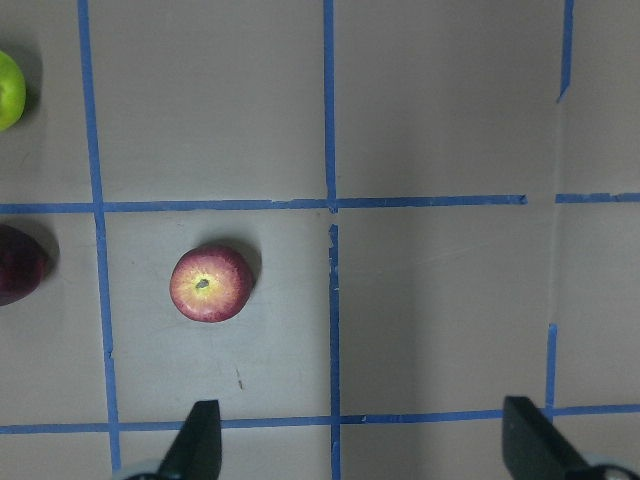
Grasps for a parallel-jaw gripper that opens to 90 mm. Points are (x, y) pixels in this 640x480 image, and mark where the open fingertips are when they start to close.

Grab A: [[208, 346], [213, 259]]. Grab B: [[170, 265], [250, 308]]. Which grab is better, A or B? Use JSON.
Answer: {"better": "B", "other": "finger_hits_object"}

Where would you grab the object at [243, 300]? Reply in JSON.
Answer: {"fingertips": [[179, 250], [247, 312]]}

